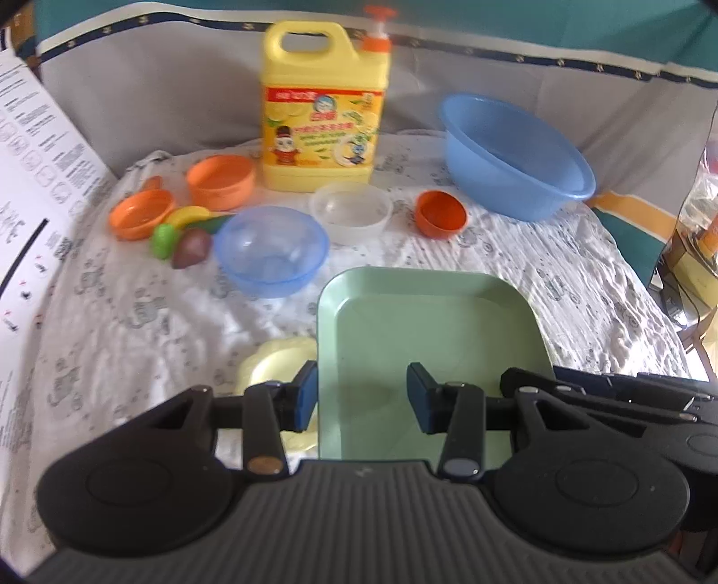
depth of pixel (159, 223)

338mm.

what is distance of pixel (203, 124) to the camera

471mm.

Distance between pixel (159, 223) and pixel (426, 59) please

482mm.

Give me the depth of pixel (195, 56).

382mm.

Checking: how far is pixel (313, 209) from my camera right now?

361mm.

